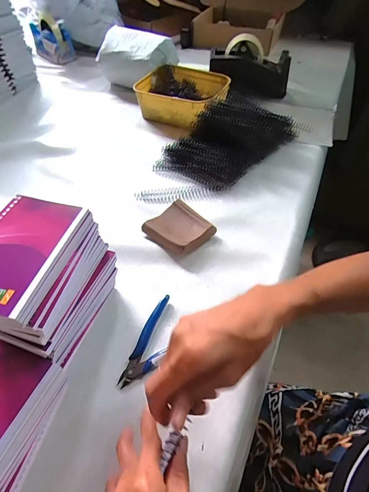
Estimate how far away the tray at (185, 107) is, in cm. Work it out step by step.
Edge pixels: (138, 80), (225, 98)
True size ~ 21.2 cm
Size in pixels = sqrt((225 - 138)**2 + (98 - 80)**2) = 89 px
Focal length ~ 290 px
Depth = focal length * true size / size in pixels = 290 * 21.2 / 89 = 69.1 cm
